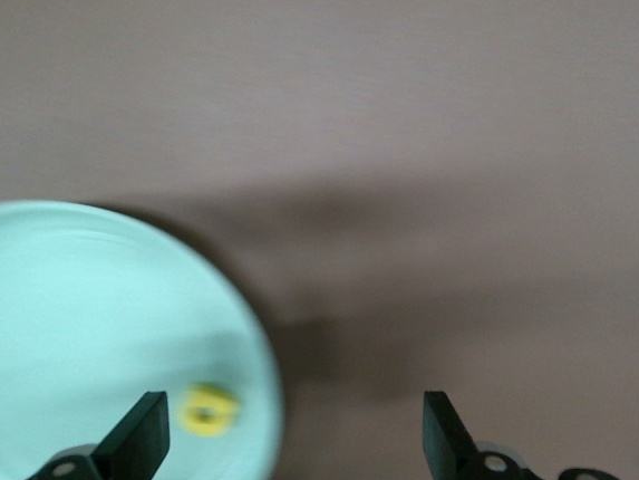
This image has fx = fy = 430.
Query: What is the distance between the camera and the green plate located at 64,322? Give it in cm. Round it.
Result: 22
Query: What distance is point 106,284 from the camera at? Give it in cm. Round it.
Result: 22
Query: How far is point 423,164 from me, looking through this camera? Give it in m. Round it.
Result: 0.21
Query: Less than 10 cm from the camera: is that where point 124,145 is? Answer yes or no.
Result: no
